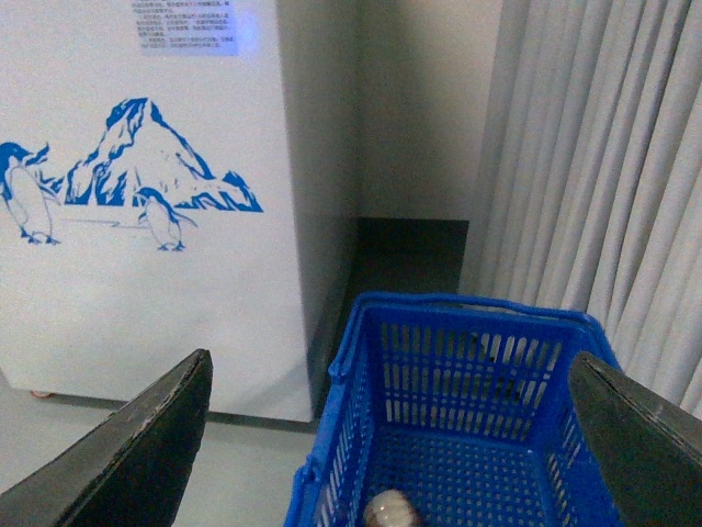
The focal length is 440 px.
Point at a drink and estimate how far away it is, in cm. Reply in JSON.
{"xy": [386, 511], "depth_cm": 57.5}
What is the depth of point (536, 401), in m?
0.624
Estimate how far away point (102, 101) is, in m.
0.429
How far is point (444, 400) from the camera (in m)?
0.687
